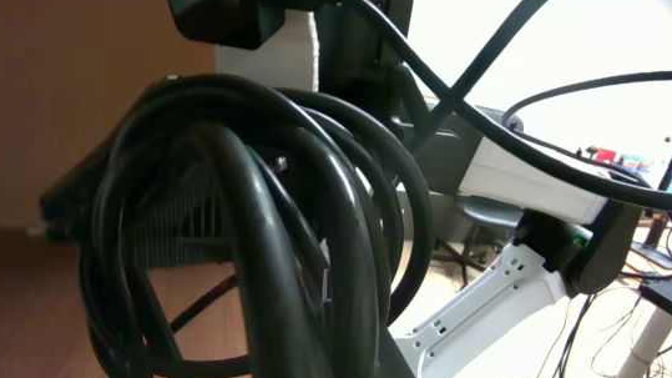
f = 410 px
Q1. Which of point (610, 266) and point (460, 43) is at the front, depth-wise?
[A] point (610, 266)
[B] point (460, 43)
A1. [A]

